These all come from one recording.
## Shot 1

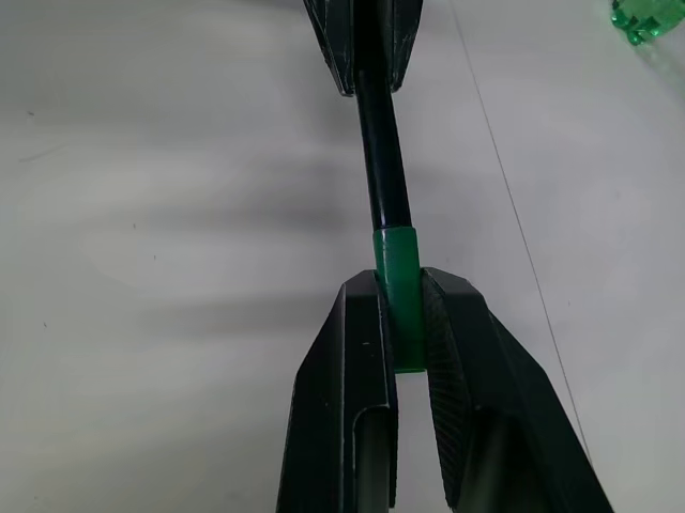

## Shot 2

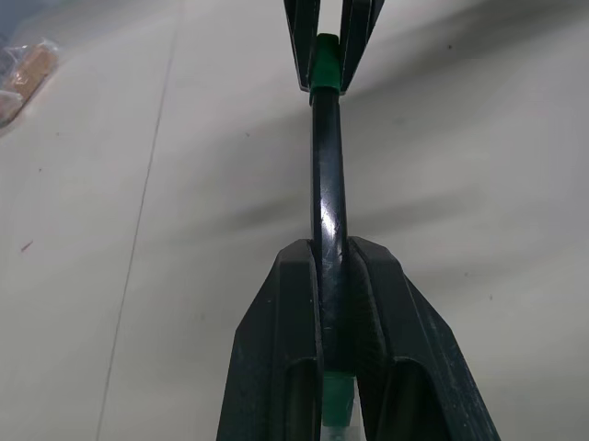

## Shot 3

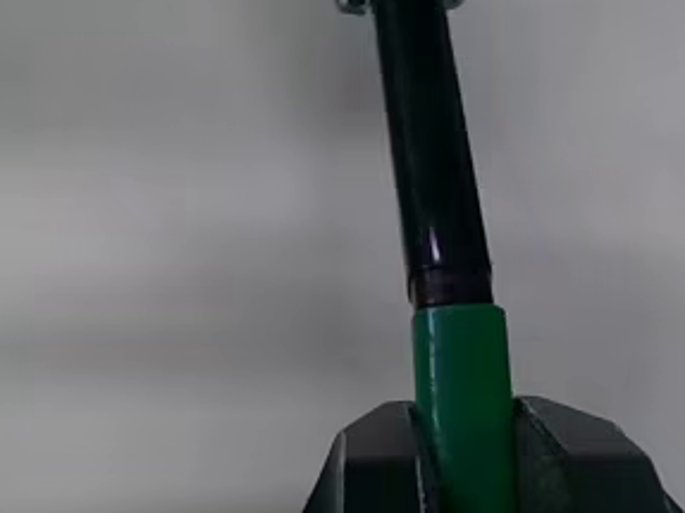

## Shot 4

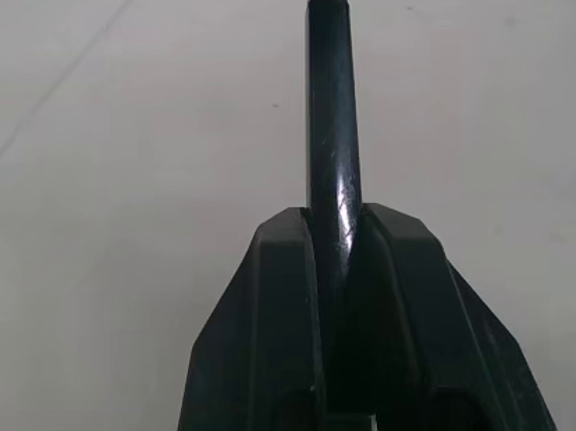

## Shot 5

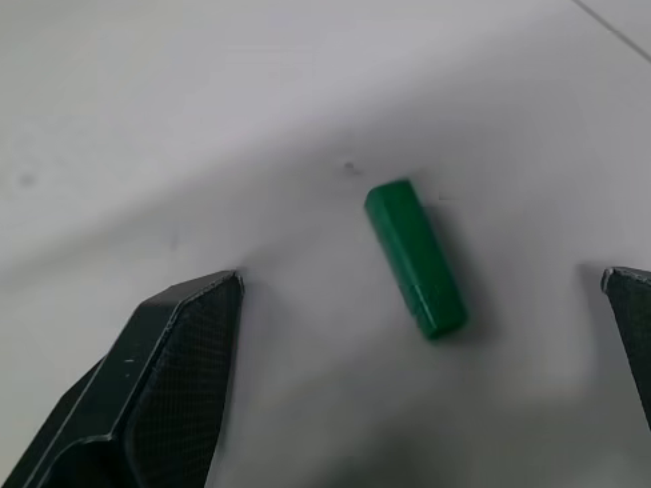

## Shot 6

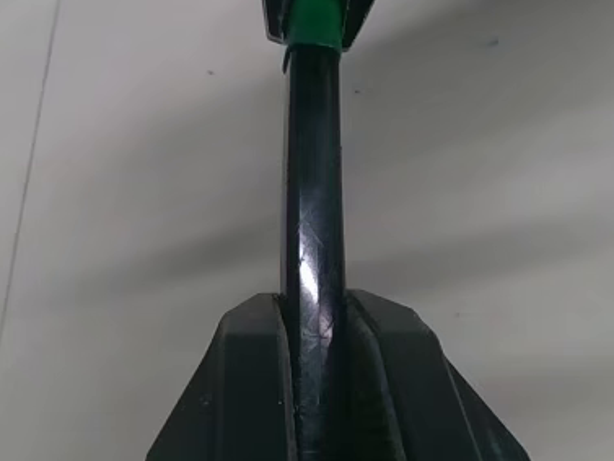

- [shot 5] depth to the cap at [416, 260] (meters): 0.103
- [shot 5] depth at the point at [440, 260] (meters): 0.103
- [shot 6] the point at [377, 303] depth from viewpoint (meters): 0.090
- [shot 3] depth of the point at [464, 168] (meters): 0.108
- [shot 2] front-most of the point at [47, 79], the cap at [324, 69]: cap at [324, 69]
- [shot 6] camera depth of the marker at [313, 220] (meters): 0.100
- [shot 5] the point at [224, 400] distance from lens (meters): 0.094
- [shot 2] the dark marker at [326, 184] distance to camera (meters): 0.101
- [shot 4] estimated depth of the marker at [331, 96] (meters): 0.099
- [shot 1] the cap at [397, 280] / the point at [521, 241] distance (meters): 0.204
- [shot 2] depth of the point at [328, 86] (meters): 0.115
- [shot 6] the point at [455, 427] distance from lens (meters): 0.067
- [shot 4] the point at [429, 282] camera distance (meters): 0.069
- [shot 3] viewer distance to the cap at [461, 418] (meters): 0.093
